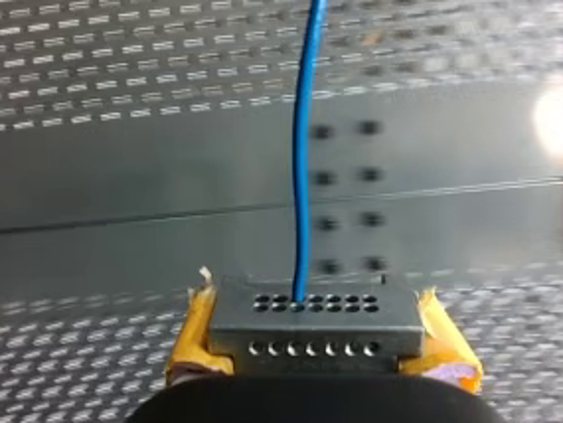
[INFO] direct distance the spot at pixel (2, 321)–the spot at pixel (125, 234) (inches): 4.4
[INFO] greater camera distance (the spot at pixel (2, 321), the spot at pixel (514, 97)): spot at pixel (2, 321)
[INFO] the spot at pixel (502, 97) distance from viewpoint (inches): 14.5
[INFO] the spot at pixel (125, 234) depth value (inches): 16.2
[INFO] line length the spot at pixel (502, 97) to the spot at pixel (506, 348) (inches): 6.6
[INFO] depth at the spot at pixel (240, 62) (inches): 15.1
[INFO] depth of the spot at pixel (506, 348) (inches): 15.6
